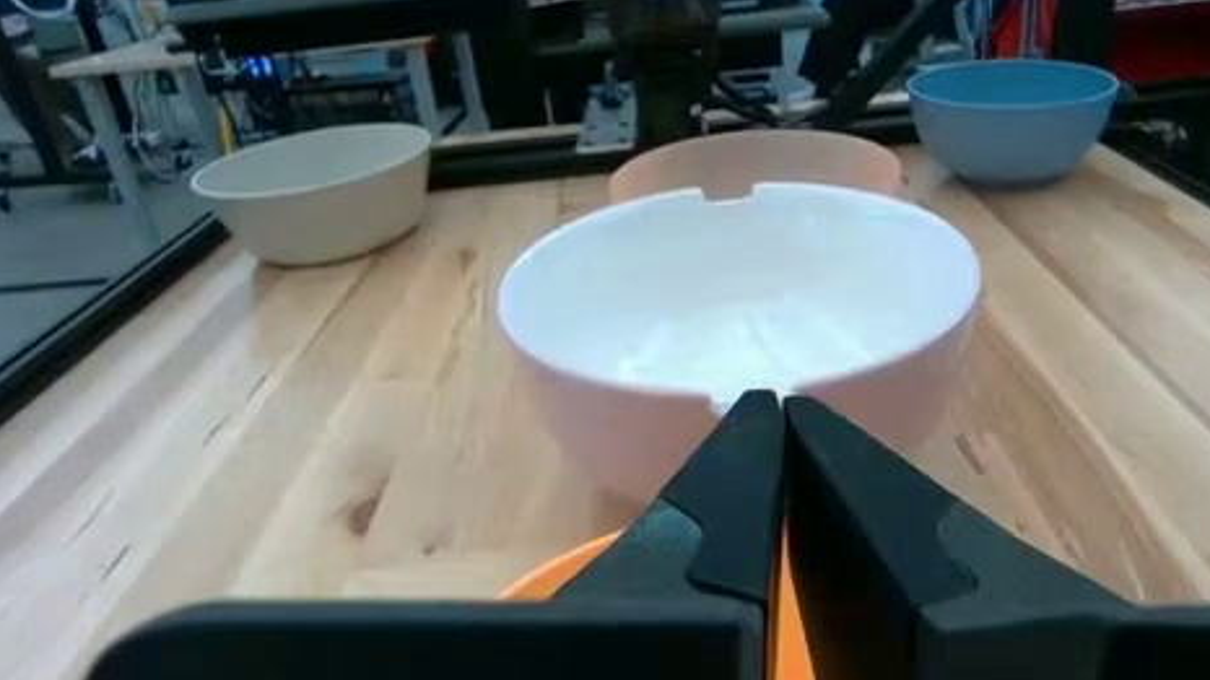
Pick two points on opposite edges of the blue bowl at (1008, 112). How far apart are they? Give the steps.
Actual span: about 13.1 cm
Opposite edges: (915, 123), (1104, 123)
Span in the image = 1104 - 915 = 189 px
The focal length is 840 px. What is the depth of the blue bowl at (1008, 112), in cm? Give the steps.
Depth = focal length * actual span / span in the image = 840 * 13.1 / 189 = 58.2 cm
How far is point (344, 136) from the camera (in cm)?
69.0
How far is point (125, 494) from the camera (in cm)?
38.1
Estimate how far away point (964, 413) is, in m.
0.380
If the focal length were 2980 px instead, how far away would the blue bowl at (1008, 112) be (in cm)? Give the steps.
Depth = focal length * actual span / span in the image = 2980 * 13.1 / 189 = 206.6 cm
